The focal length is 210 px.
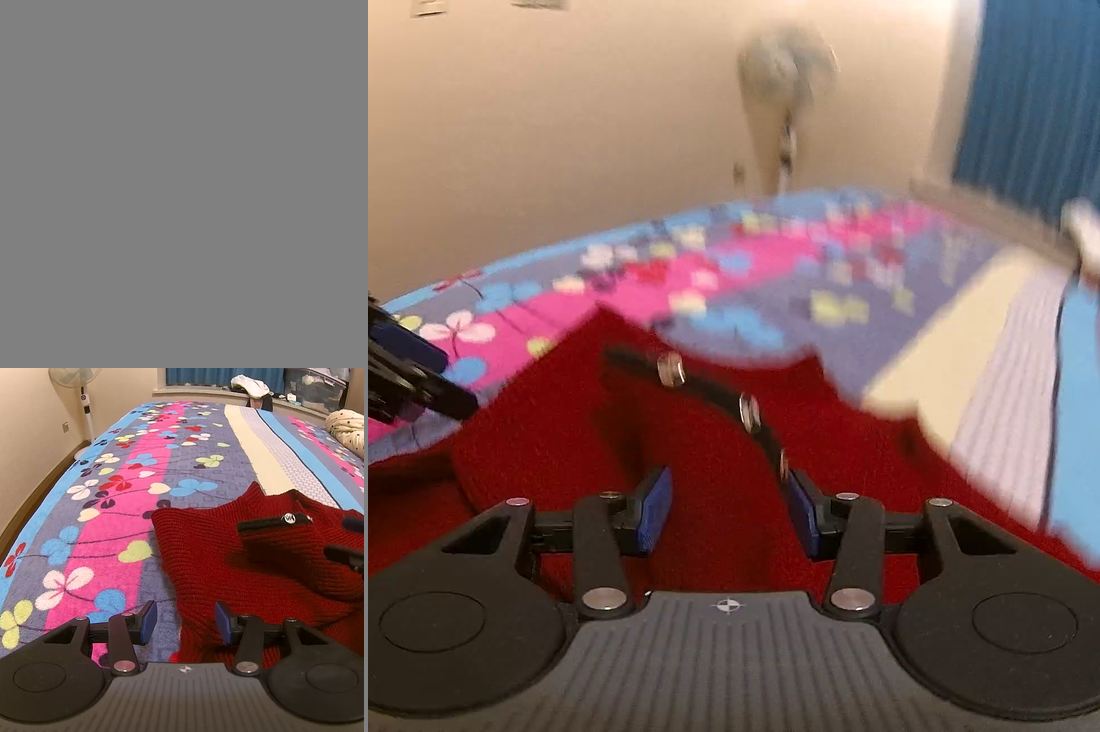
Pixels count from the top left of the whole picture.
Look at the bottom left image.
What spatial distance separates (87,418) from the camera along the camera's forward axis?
4.515 ft

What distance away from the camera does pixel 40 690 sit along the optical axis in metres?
0.039

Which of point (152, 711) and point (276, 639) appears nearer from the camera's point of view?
point (152, 711)

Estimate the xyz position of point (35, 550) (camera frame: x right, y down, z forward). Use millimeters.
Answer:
(-228, -1, 265)

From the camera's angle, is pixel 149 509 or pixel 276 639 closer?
pixel 276 639

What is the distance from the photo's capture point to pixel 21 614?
19.5 centimetres

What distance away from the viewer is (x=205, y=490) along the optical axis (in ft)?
1.207

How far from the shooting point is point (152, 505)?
13.26 inches

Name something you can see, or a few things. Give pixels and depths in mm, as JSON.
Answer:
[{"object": "black snap strip", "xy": [274, 523], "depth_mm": 192}, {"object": "bed", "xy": [137, 486], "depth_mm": 377}, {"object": "red sweater", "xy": [249, 569], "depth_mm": 218}]

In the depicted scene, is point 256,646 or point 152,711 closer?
point 152,711

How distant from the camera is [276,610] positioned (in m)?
0.180

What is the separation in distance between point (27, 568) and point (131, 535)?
0.167 meters

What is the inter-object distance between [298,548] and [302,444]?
720mm

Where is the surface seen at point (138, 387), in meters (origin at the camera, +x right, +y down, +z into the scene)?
(-0.380, -1.388, 1.347)

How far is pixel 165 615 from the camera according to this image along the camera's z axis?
0.209m

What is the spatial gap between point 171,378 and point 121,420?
162.8 cm

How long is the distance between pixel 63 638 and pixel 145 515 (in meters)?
0.259

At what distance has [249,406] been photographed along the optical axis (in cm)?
140.6
